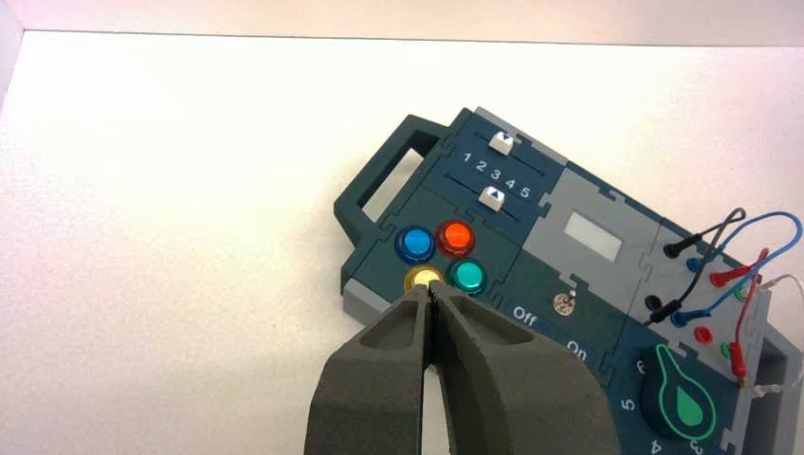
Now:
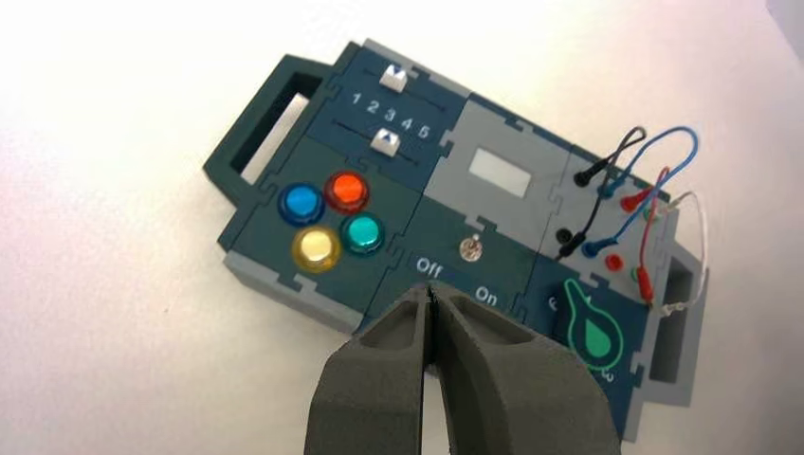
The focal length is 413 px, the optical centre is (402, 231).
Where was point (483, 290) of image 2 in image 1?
[573, 344]
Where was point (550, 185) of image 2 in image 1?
[640, 253]
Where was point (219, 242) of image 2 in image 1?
[342, 270]
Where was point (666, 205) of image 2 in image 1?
[759, 285]
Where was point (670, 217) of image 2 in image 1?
[762, 298]
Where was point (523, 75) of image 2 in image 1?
[609, 148]
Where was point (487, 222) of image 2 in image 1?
[580, 280]
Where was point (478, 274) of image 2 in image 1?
[569, 328]
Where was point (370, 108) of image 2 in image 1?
[478, 167]
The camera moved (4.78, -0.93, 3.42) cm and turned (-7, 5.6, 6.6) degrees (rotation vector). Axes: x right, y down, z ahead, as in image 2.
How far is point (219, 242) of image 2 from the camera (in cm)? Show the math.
Match in image 1: (342, 270)
Lens distortion: small
Corrected for the turn = (342, 270) rotated by (7, -5.6, -6.6) degrees = (303, 229)
Parallax in x = 303 − 219 = 84 px
Pixels from centre = 303 − 402 = -99 px
Depth = (focal length × move right − pixels from centre × move ahead) / parallax = (413 × 4.78 − (-99) × 3.42) / 84 = (1974.14 − (-338.58)) / 84 = 2312.72 / 84 = 27.5 cm
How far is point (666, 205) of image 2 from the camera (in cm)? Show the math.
Match in image 1: (759, 285)
Lens distortion: small
Corrected for the turn = (759, 285) rotated by (7, -5.6, -6.6) degrees = (694, 196)
Parallax in x = 694 − 666 = 28 px
Pixels from centre = 694 − 402 = 292 px
Depth = (focal length × move right − pixels from centre × move ahead) / parallax = (413 × 4.78 − 292 × 3.42) / 28 = (1974.14 − 998.64) / 28 = 975.5 / 28 = 34.8 cm
